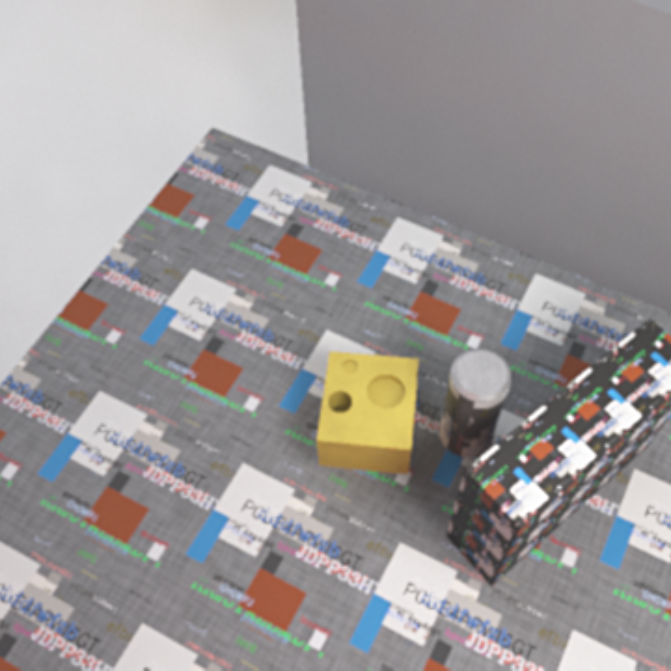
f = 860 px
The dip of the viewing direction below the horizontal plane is 59°.
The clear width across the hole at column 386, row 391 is 37 millimetres.
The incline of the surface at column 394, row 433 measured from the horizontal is 0°.
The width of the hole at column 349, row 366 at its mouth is 16 millimetres.
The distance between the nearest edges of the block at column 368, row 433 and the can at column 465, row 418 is 28 millimetres.
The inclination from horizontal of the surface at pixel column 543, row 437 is 0°.
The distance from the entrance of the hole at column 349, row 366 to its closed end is 4 millimetres.
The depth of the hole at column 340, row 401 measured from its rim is 32 millimetres.
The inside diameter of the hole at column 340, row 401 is 24 millimetres.
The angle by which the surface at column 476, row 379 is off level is 0°.
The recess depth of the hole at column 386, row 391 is 10 millimetres.
